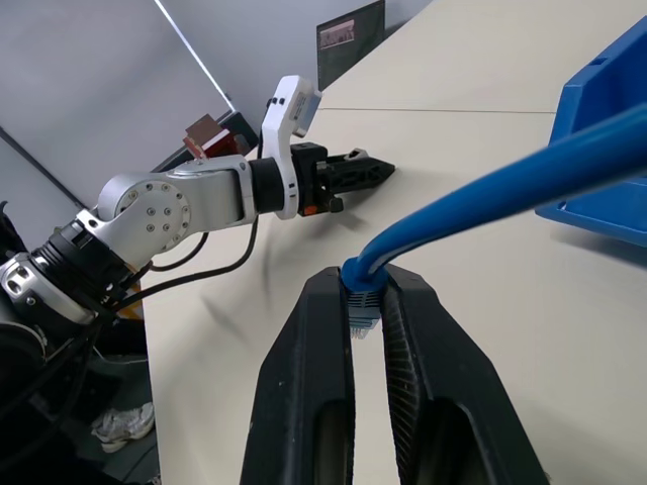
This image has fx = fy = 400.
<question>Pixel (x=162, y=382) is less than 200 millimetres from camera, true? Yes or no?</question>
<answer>No.</answer>
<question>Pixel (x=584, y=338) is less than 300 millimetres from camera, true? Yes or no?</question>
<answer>Yes.</answer>
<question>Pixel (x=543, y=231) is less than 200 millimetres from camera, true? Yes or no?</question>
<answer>No.</answer>
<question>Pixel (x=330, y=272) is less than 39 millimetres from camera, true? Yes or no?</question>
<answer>No.</answer>
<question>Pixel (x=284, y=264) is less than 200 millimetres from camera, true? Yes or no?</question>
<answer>No.</answer>
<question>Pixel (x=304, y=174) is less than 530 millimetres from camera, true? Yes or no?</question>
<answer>Yes.</answer>
